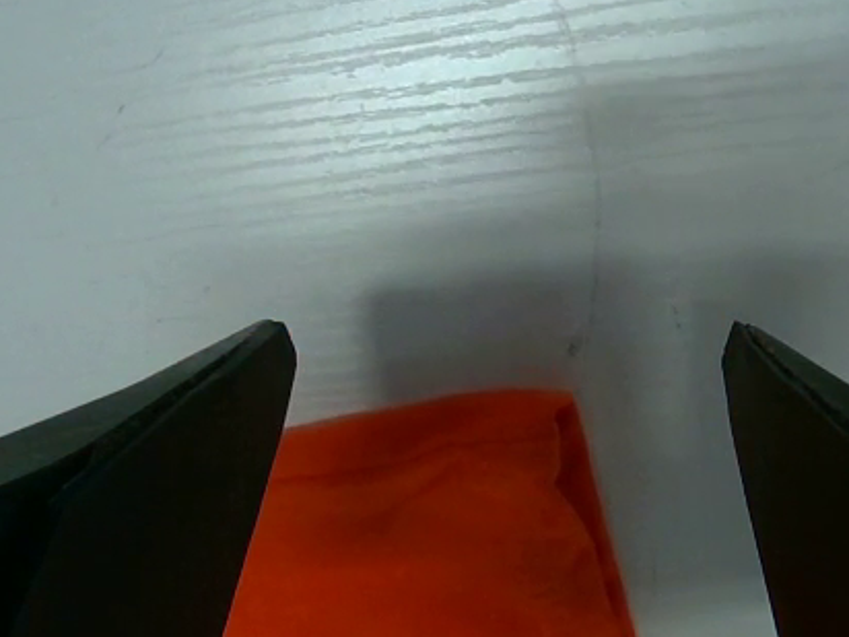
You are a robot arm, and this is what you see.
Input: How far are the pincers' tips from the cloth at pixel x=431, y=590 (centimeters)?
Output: about 7.7 centimeters
